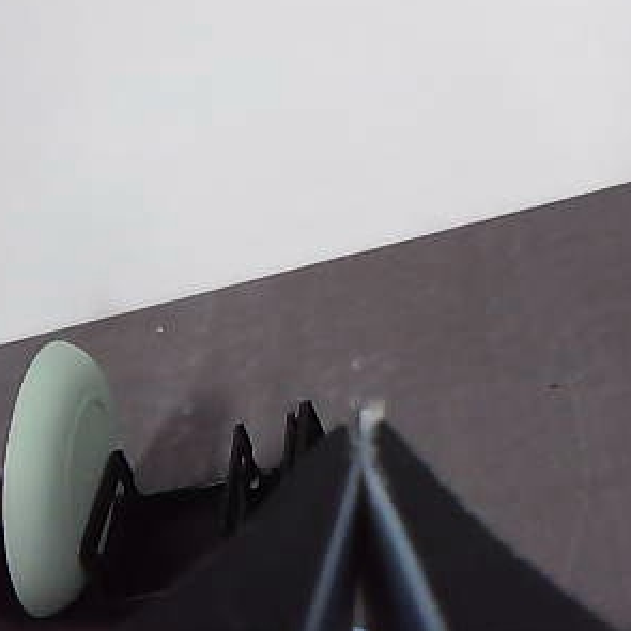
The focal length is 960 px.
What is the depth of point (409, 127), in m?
0.951
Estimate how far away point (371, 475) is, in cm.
11.2
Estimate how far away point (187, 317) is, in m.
1.014
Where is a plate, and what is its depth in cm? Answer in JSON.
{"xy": [60, 439], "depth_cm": 65.1}
